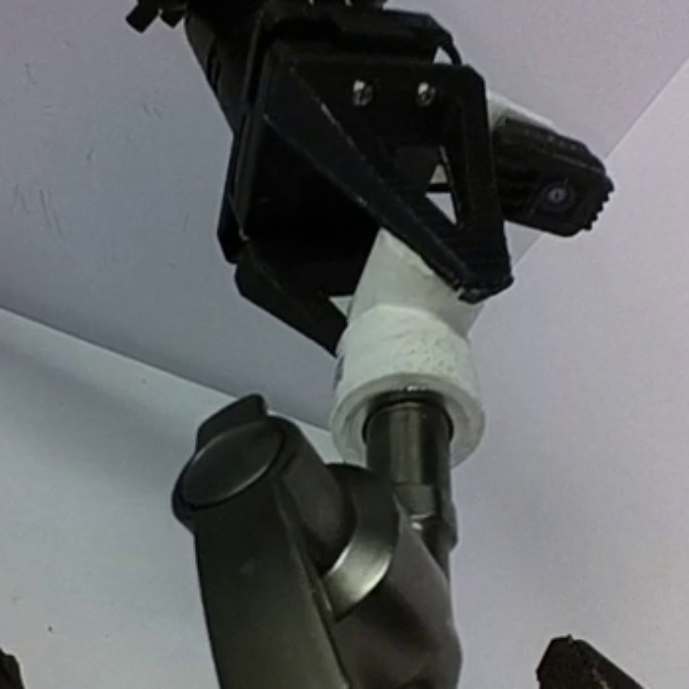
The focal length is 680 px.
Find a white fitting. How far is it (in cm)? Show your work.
Pixel: (411, 358)
Endpoints: (339, 345), (473, 350)
Apparent span = √((473 - 339)² + (350 - 345)²) = 134 px
Actual span ≈ 3.3 cm
Depth = focal length · actual span / apparent span = 680 · 3.3 / 134 = 16.7 cm
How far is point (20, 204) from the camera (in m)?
0.612
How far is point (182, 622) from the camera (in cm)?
50.0
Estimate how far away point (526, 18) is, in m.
0.588
